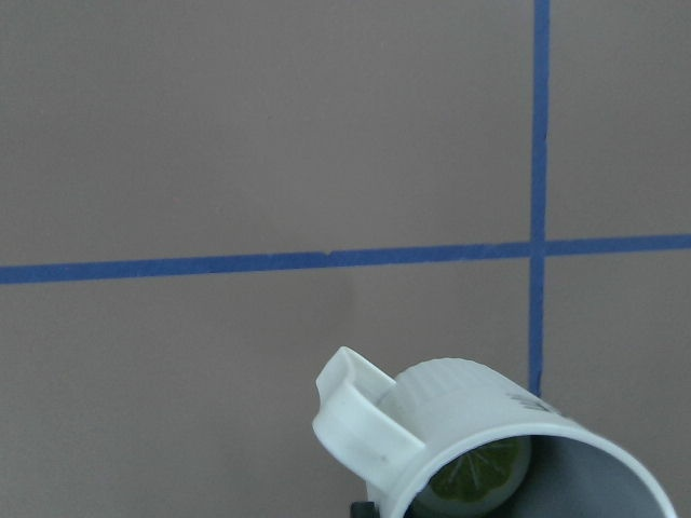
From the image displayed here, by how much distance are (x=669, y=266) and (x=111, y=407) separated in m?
0.363

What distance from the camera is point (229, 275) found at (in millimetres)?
295

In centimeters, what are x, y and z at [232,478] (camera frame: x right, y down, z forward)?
(-7.0, 13.3, 30.9)

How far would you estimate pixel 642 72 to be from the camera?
0.314 m

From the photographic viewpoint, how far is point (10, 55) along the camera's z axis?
26.6 centimetres

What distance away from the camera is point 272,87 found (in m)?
0.286

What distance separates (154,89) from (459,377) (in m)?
0.223

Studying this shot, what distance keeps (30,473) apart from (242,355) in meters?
0.141

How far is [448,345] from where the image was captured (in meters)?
0.318

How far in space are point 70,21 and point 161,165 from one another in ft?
0.290

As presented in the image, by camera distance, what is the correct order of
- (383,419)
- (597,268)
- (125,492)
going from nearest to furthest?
(383,419) → (125,492) → (597,268)

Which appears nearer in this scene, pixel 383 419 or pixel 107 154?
pixel 383 419

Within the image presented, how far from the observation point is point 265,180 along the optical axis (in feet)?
0.956

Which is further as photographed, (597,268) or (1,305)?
(597,268)

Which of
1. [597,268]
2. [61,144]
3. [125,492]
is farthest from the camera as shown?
[597,268]

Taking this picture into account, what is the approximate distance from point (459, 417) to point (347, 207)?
0.563ft

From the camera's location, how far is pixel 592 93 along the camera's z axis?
1.021 ft

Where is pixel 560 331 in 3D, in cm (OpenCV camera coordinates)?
(13.9, 4.5, 32.6)

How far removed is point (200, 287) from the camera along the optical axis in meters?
0.294

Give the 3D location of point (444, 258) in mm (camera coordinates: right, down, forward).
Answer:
(61, -2, 311)

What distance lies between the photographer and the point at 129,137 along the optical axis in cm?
27.9

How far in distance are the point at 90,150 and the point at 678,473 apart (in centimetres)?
43.6
